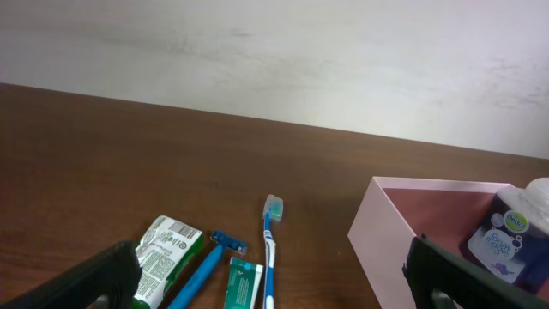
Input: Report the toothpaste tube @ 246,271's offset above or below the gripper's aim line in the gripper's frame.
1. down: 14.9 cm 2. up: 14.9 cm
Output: 1
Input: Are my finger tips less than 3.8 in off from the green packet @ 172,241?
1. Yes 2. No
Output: 2
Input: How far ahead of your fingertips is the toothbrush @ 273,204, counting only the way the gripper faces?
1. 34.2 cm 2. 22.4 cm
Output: 2
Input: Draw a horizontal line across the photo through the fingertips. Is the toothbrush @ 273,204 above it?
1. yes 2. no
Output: 1
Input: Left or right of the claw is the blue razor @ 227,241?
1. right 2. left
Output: 2
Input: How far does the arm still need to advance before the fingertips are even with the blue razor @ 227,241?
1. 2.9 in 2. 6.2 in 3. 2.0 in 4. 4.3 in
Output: 2
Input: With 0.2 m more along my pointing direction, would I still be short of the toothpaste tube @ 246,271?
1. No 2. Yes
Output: 1
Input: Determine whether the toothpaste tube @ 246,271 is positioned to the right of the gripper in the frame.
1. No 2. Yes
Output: 1
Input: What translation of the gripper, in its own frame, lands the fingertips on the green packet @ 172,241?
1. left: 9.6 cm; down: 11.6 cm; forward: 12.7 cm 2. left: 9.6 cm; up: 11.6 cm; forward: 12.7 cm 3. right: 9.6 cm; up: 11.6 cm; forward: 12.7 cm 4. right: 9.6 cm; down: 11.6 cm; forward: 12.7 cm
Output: 1
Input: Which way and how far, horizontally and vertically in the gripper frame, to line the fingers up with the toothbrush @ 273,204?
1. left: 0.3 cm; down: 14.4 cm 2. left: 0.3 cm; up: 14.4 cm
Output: 1
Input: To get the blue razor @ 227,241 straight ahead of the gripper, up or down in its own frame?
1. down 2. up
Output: 1
